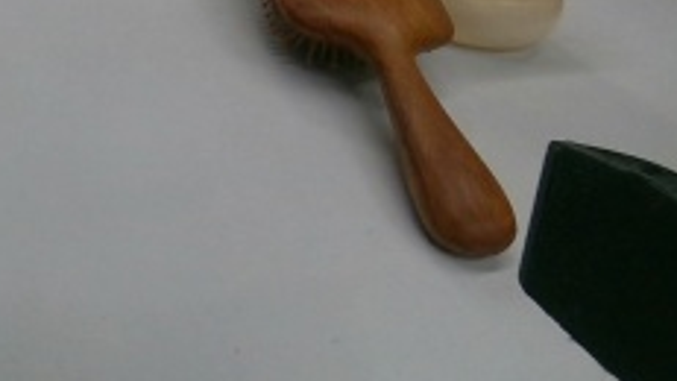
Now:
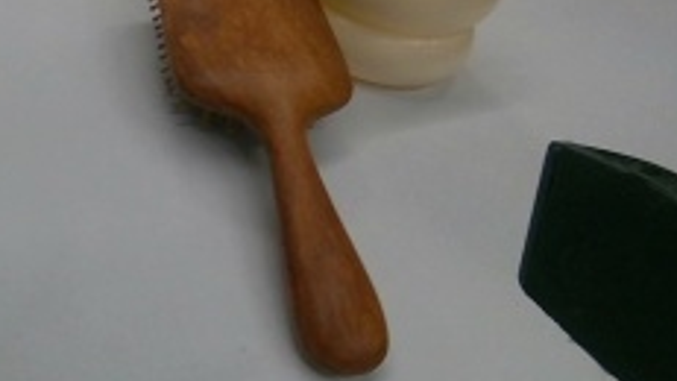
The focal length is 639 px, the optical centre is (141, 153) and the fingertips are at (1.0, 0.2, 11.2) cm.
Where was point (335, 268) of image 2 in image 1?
[460, 159]
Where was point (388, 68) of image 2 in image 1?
[481, 27]
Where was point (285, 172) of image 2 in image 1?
[398, 85]
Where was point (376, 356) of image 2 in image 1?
[507, 235]
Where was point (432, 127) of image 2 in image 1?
[527, 81]
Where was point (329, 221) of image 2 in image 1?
[447, 124]
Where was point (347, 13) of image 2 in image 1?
out of view
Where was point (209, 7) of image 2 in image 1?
out of view
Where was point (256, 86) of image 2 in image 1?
[365, 15]
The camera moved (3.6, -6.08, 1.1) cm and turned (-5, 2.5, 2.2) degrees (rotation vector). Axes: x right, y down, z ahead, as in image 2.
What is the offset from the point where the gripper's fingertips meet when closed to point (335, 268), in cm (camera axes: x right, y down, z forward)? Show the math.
Match in image 1: (460, 159)
Lens distortion: small
Without the rotation = (460, 159) rotated by (5, -2.5, -2.2) degrees = (426, 92)
Disparity in y = 92 - 268 = -176 px
Pixels from centre = 92 - 153 = -61 px
Depth = (focal length * move down - pixels from centre * move ahead) / disparity = (639 * (-6.08) - (-61) * 1.1) / (-176) = (-3885.12 - (-67.1)) / (-176) = -3818.02 / (-176) = 21.7 cm
Right of the camera = (x - centre x) * depth / focal length = (335 - 141) * 21.7 / 639 = 6.6 cm
Down from the camera = (y - centre y) * depth / focal length = (268 - 153) * 21.7 / 639 = 3.9 cm
From the fingertips = (right, down, depth) - fingertips = (6.6, 3.9, 21.7) - (1.0, 0.2, 11.2) = (5.6, 3.7, 10.5) cm
Is that point where the fingertips would close? no
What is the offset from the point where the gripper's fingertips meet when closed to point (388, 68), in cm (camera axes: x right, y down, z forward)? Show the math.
Match in image 1: (481, 27)
Lens distortion: small
Without the rotation = (481, 27) rotated by (5, -2.5, -2.2) degrees = (447, -41)
Disparity in y = -41 - 68 = -109 px
Pixels from centre = -41 - 153 = -194 px
Depth = (focal length * move down - pixels from centre * move ahead) / disparity = (639 * (-6.08) - (-194) * 1.1) / (-109) = (-3885.12 - (-213.4)) / (-109) = -3671.72 / (-109) = 33.7 cm
Right of the camera = (x - centre x) * depth / focal length = (388 - 141) * 33.7 / 639 = 13.0 cm
Down from the camera = (y - centre y) * depth / focal length = (68 - 153) * 33.7 / 639 = -4.5 cm
From the fingertips = (right, down, depth) - fingertips = (13.0, -4.5, 33.7) - (1.0, 0.2, 11.2) = (12.0, -4.7, 22.5) cm
Is that point where the fingertips would close? no
